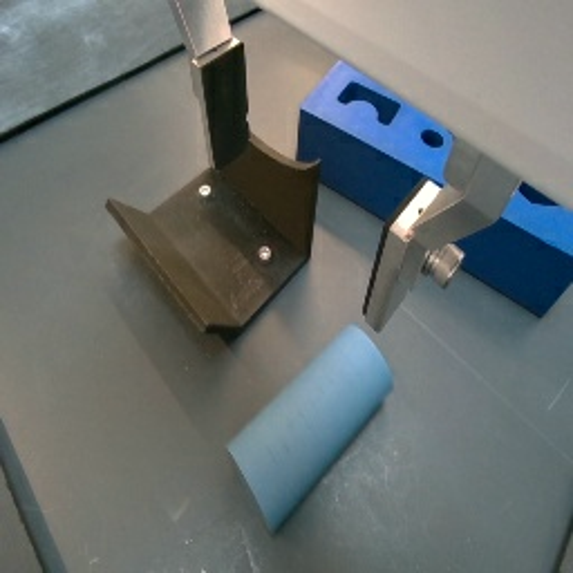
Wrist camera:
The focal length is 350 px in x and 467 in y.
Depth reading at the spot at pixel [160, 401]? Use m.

0.23 m

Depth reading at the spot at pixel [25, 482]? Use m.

0.21 m

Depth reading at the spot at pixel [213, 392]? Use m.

0.23 m

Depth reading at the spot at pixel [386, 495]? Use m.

0.21 m

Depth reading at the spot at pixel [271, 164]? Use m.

0.26 m

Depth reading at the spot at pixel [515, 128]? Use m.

0.06 m

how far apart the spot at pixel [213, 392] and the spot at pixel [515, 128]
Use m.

0.21 m

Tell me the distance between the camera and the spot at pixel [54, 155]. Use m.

0.34 m

